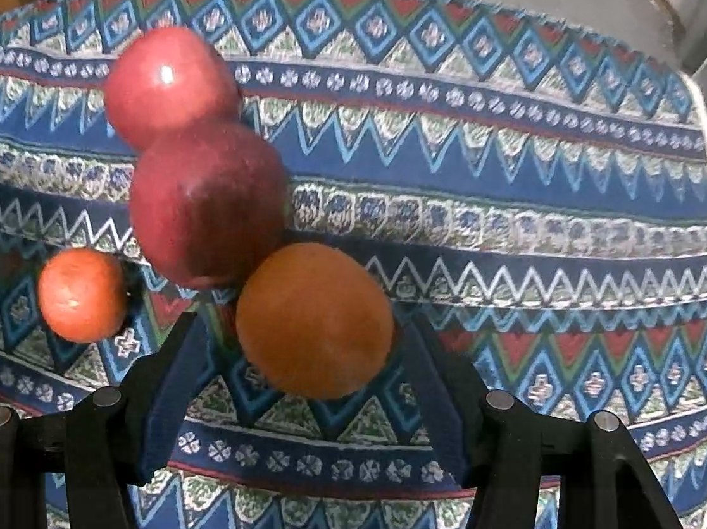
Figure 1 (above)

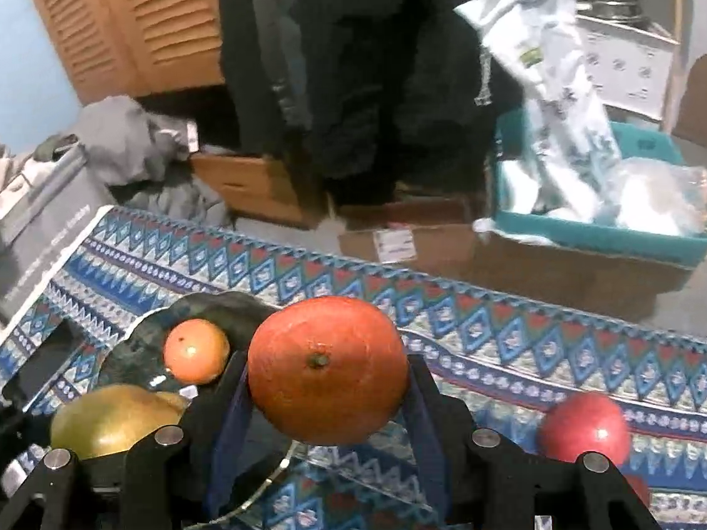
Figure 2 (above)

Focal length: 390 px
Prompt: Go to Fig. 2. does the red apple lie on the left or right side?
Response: Right.

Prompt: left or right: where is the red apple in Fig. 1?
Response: Left.

